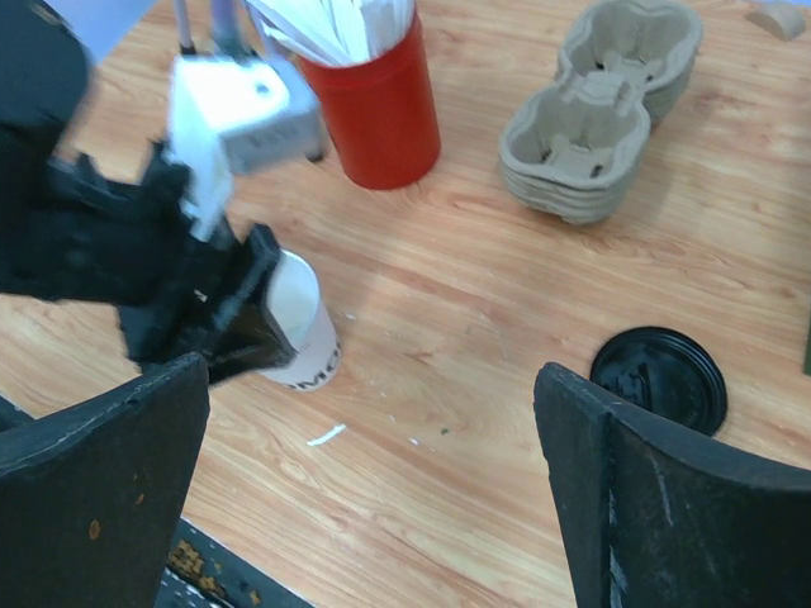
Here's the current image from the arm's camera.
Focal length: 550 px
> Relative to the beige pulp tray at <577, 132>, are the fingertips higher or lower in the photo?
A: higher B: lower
B: lower
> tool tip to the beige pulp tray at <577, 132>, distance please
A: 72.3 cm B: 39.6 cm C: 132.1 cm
B: 39.6 cm
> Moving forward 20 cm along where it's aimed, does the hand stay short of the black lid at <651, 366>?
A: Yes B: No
B: No
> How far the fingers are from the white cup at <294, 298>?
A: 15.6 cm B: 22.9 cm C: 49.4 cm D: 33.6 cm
B: 22.9 cm
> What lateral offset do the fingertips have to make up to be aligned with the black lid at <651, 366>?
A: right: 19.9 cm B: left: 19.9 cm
A: right: 19.9 cm
